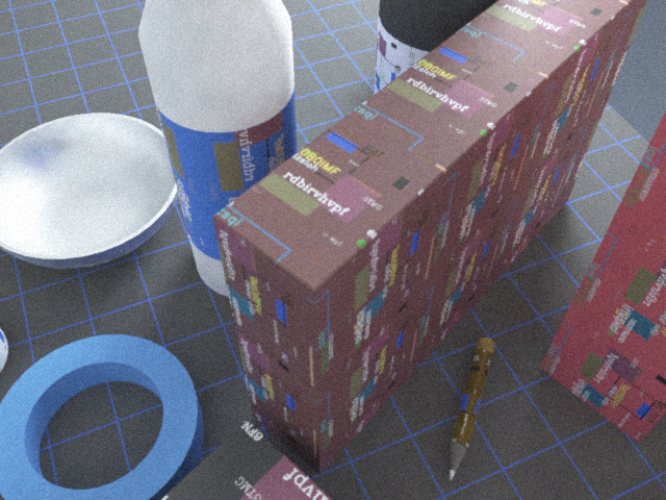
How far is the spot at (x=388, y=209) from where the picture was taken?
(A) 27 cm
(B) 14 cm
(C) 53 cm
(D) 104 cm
A

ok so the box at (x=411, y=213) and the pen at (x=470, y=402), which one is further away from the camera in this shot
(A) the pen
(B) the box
A

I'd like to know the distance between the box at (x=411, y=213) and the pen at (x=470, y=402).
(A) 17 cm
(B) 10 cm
A

